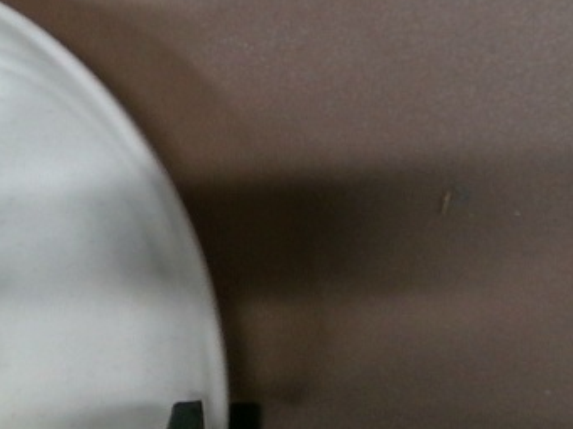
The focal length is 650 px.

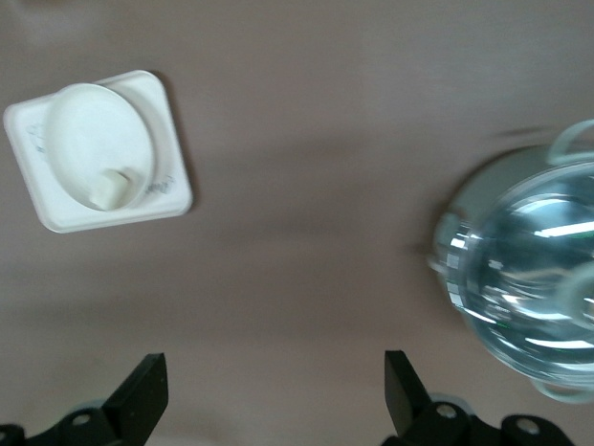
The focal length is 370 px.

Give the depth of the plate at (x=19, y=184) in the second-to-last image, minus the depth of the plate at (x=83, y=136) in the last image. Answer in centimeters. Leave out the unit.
-42.4
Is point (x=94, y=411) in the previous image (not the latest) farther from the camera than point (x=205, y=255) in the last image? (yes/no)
No.
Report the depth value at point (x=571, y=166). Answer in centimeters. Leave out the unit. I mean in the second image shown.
34.7
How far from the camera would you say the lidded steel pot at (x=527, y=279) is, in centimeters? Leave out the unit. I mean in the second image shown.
45.1
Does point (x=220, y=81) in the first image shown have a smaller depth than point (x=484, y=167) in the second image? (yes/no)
Yes.
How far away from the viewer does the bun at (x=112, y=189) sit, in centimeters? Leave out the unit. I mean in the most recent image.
61.3
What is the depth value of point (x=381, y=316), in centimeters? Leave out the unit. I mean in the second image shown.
56.9
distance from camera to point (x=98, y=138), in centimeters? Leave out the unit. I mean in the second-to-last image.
16.8
